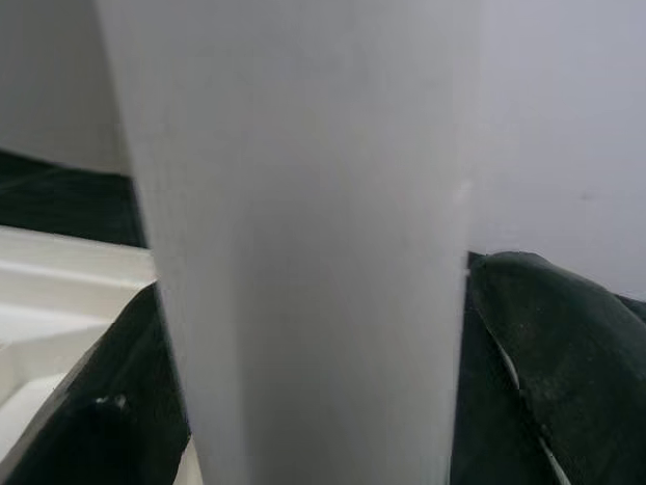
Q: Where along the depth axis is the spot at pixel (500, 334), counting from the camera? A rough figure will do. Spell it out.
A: eighty-three millimetres
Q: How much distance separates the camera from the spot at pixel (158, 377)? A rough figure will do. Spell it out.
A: sixty-five millimetres
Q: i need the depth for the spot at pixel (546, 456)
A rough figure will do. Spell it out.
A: sixty-eight millimetres
